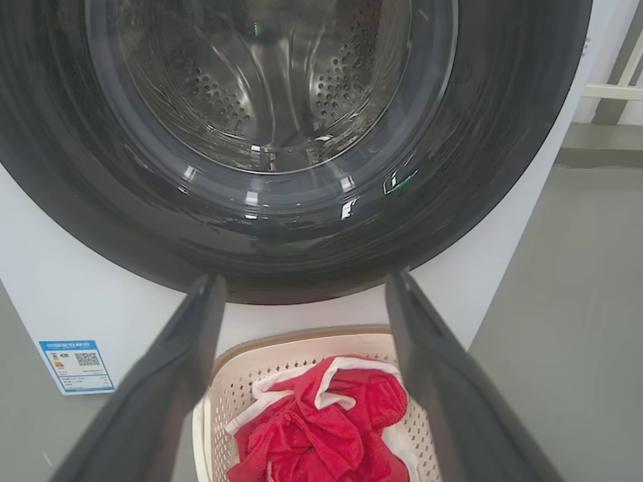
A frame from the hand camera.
Question: Say the depth of the point at (427, 173).
Answer: 38.6 centimetres.

Question: In the actual world, the point at (567, 178) is how far from the point at (568, 334)?
Answer: 68.2 centimetres.

Question: Is the point at (568, 334) nearer to the camera than the point at (23, 204), or the other way round?
Answer: The point at (23, 204).

Question: Find the difference in distance from the camera, the point at (76, 363) versus the point at (165, 209).
Answer: 13.6 centimetres.

